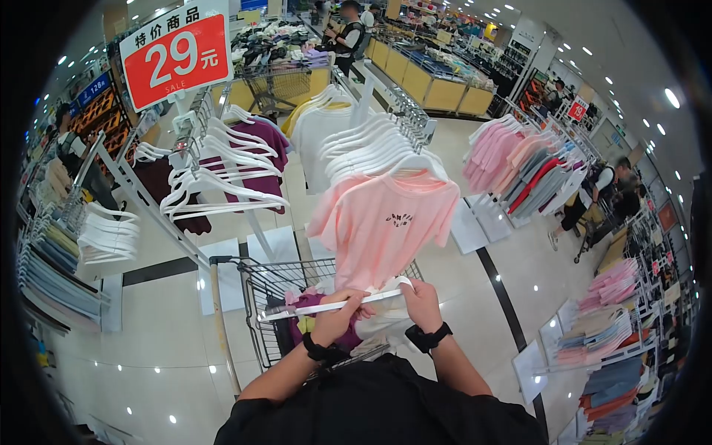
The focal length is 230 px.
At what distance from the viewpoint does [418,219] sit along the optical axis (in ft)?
2.43

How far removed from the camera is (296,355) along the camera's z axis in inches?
15.19

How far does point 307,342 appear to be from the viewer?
0.40m

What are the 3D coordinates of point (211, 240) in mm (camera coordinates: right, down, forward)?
(-1262, 91, 1620)

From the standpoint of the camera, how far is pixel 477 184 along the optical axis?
1.68 meters

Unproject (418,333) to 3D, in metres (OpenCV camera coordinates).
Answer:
(0.123, 0.225, 0.446)

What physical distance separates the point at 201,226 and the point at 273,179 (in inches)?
21.91

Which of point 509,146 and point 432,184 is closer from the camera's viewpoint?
point 432,184

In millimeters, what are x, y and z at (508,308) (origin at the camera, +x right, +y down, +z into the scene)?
(1420, 765, 1769)

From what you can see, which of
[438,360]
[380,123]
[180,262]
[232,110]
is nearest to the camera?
[438,360]

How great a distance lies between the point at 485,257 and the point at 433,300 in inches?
78.25

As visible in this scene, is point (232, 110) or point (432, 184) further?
point (232, 110)

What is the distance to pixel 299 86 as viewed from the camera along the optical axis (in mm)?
2059

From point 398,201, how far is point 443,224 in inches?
9.93

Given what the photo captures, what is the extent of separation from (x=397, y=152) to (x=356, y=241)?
332 mm

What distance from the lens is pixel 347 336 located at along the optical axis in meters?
0.84

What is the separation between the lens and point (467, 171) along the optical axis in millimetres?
1729

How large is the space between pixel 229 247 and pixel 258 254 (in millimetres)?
262

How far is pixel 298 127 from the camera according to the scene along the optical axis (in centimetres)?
104.6

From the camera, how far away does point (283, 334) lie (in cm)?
80.4

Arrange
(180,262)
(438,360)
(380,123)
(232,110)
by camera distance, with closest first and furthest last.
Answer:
(438,360), (380,123), (232,110), (180,262)

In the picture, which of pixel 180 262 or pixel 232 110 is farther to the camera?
pixel 180 262

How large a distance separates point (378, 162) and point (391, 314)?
38.2cm
